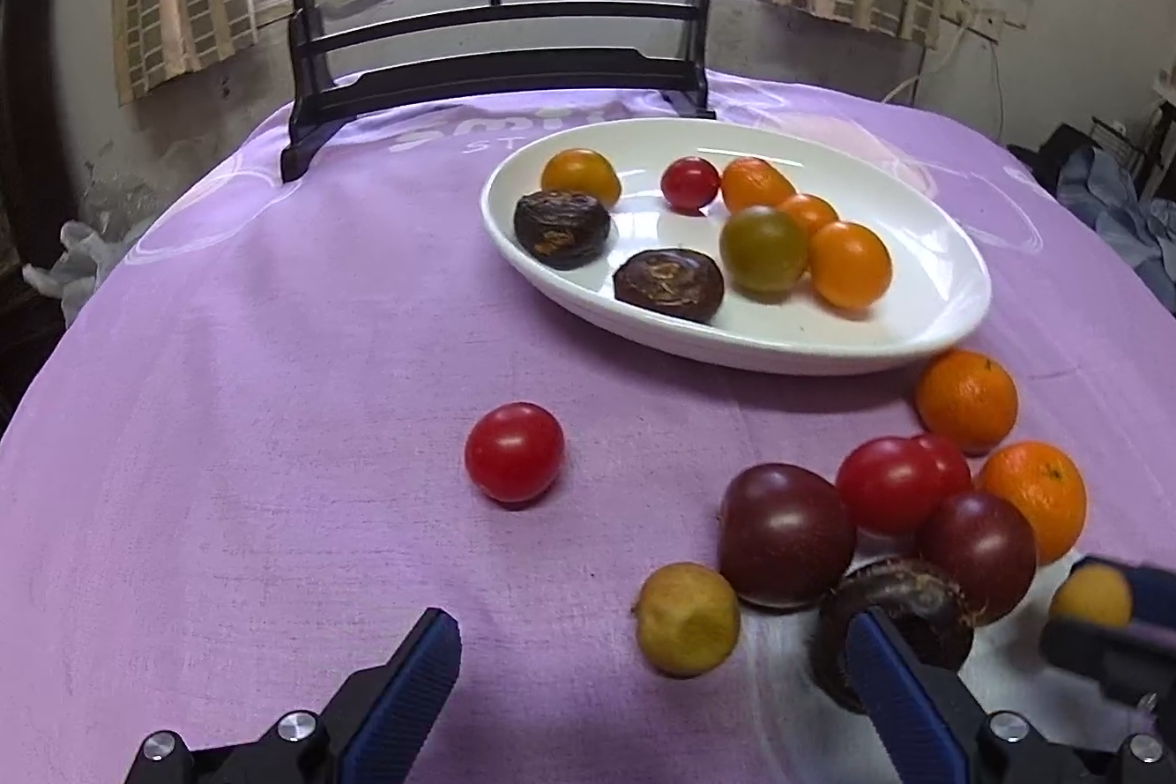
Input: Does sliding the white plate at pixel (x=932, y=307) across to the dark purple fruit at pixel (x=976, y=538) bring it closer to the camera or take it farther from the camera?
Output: Closer.
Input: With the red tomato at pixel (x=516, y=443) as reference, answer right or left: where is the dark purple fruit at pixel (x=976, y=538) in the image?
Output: Right.
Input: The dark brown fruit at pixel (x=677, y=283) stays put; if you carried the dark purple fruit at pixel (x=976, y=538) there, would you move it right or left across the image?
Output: Left.
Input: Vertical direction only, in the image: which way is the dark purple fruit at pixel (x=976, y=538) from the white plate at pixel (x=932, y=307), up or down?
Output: Down.
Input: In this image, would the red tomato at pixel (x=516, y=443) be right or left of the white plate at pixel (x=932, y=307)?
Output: Left.
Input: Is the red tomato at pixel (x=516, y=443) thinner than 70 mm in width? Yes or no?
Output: Yes.
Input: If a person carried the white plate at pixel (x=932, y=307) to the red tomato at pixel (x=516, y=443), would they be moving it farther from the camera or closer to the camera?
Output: Closer.
